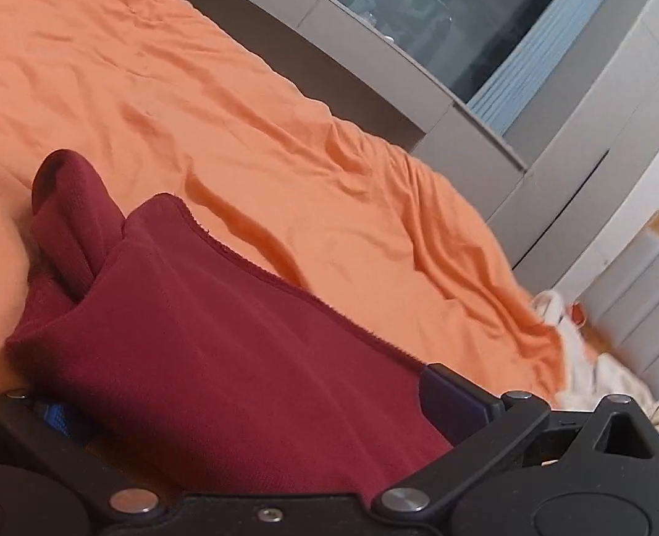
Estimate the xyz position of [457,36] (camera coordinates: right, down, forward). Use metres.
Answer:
(0.810, -1.368, 2.459)

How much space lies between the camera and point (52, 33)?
48.1 centimetres

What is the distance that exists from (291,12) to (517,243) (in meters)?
1.413

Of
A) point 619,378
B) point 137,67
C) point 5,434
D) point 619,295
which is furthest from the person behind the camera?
point 619,295

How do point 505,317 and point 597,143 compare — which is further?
point 597,143

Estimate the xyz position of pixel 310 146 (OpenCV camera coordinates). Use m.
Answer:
(-0.034, -0.241, 0.902)

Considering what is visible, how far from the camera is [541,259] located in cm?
207.6

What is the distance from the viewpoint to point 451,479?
0.226 ft

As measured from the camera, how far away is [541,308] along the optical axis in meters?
1.114

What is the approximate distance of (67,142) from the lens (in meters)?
0.333

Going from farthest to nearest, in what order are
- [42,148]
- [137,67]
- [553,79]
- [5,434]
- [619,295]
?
[553,79], [619,295], [137,67], [42,148], [5,434]

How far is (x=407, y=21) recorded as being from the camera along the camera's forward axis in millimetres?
2398

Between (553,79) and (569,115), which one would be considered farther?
(553,79)

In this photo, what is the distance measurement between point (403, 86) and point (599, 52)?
1109 millimetres

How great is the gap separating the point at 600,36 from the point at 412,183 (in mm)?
1813

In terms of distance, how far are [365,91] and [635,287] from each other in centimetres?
131.1

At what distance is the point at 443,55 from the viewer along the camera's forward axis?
2502mm

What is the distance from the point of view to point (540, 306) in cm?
112.5

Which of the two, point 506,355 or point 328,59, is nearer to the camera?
point 506,355

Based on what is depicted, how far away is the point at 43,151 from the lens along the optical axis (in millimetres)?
297

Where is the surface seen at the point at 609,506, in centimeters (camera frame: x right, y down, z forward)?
(4.4, 3.6, 5.5)

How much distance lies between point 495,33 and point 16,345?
2993 mm

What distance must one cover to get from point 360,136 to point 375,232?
293 mm
